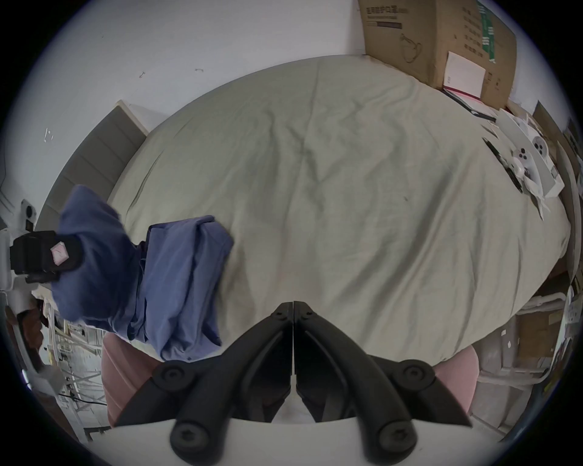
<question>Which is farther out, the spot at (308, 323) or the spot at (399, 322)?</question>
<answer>the spot at (399, 322)</answer>
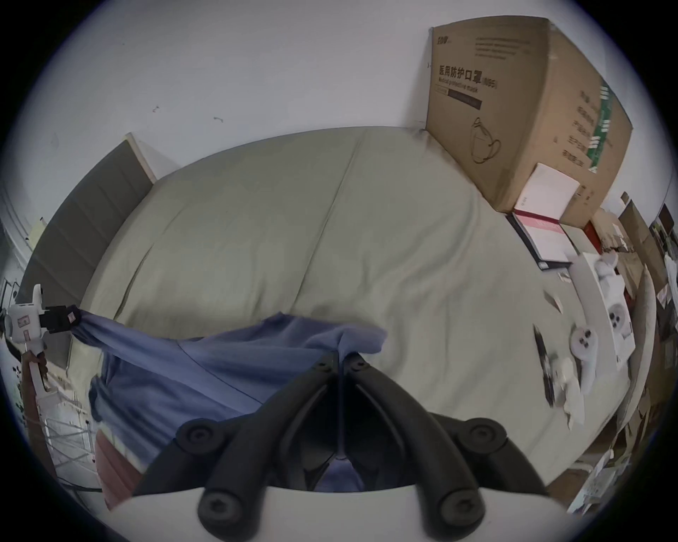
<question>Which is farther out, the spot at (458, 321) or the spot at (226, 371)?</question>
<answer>the spot at (458, 321)</answer>
